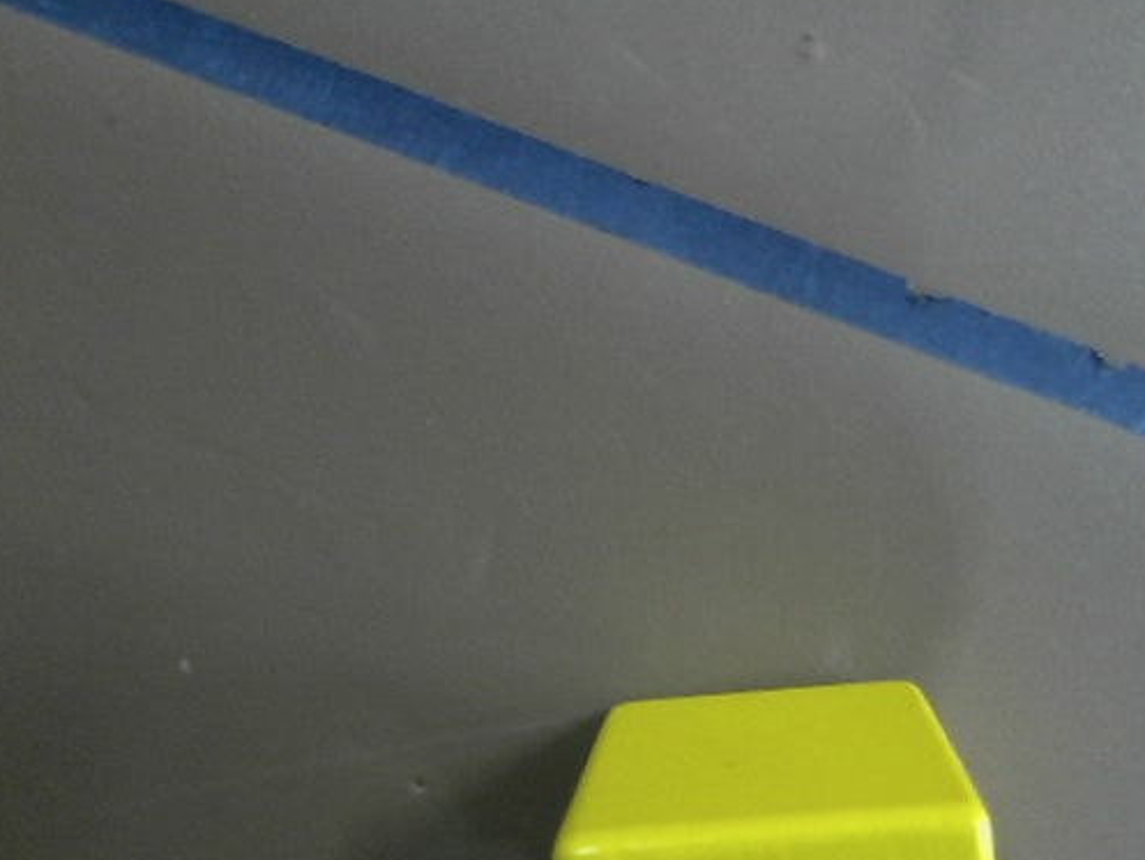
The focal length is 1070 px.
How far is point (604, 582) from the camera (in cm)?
16.8
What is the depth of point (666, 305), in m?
0.167
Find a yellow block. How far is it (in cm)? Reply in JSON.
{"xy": [775, 810], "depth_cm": 12.4}
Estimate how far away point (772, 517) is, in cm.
16.7
